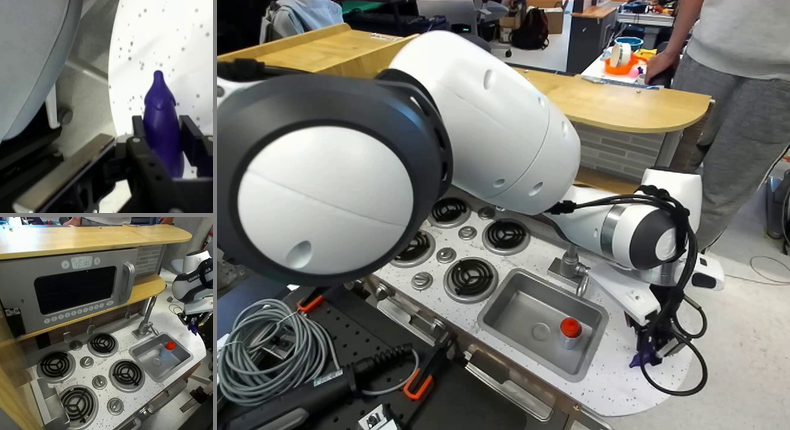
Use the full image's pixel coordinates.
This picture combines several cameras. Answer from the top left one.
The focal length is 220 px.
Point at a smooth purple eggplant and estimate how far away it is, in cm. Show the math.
Position in the image: (162, 129)
Opposite edges: (144, 127), (178, 122)
Apparent size = sqrt((178 - 144)^2 + (127 - 122)^2) = 34 px
True size: about 2.4 cm
Distance from the camera = focal length * true size / apparent size = 220 * 2.4 / 34 = 15.5 cm
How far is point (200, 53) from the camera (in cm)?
19.6
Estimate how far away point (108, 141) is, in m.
0.120
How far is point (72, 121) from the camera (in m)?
0.946
